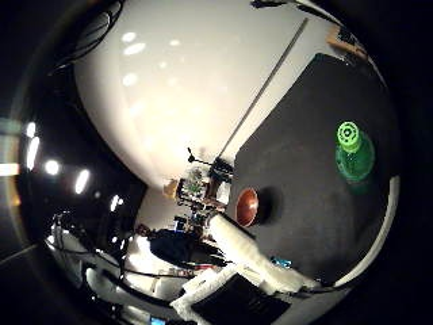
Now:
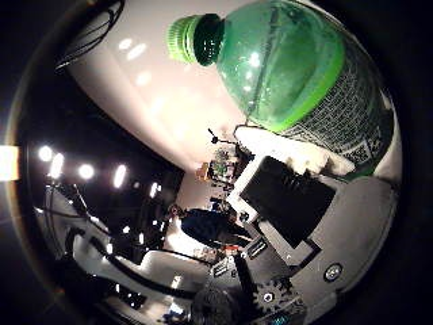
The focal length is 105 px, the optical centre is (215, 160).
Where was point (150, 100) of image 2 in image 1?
[134, 105]
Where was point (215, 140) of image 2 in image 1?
[192, 159]
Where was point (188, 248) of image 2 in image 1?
[153, 268]
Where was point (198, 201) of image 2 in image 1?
[161, 219]
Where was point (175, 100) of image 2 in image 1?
[160, 112]
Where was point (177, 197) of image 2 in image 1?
[138, 213]
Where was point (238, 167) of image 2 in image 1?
[211, 187]
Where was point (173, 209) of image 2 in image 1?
[141, 229]
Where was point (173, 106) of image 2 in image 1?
[156, 117]
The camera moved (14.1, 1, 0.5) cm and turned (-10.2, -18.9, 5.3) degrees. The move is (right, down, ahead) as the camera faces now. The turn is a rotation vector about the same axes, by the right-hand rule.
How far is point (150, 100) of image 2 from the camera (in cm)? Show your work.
Match in image 1: (134, 105)
Lens distortion: too large to triangulate
Depth ≈ 111.3 cm
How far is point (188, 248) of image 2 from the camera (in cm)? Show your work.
Match in image 1: (153, 268)
Lens distortion: too large to triangulate
Depth ≈ 411.1 cm
